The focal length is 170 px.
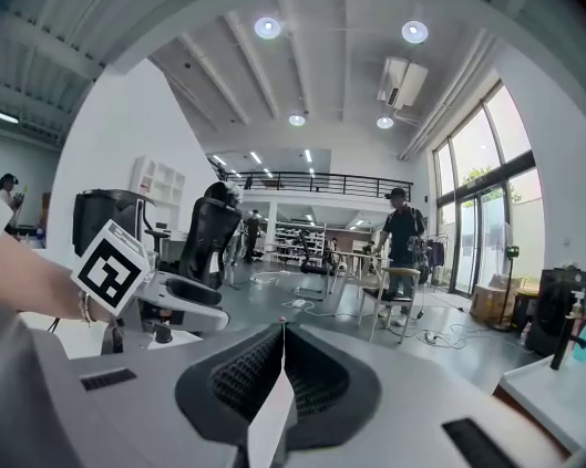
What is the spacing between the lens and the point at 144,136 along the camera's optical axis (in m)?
1.99

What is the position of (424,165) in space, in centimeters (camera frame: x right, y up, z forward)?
(465.1, 244.5, 485.1)

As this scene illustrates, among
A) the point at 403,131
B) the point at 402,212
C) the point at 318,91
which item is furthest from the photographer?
the point at 403,131

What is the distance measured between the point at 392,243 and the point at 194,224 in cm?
207.7

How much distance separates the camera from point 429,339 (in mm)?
1233

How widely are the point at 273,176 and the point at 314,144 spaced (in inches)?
85.42

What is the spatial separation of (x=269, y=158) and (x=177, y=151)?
489.6cm

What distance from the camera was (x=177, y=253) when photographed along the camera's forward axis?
268.8 cm

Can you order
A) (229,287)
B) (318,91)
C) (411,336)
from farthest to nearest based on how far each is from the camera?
1. (318,91)
2. (229,287)
3. (411,336)

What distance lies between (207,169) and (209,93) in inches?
153.00

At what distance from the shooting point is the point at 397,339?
4.246 feet

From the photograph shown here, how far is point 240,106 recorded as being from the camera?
5.63 metres

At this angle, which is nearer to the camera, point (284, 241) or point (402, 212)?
point (402, 212)

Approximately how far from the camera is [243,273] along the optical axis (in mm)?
3647

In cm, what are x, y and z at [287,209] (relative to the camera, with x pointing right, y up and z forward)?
(-23.8, 106.2, 722.4)

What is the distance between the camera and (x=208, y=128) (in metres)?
6.70

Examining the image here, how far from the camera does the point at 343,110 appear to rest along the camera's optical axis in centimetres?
535.8

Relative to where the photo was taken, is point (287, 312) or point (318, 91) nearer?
point (287, 312)

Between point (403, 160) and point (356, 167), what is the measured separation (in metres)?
2.07

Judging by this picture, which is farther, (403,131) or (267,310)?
(403,131)

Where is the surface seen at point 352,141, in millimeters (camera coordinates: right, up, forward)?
(2432, 3768, 6129)

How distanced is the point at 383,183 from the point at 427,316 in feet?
17.76

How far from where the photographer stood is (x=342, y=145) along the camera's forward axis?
20.397ft
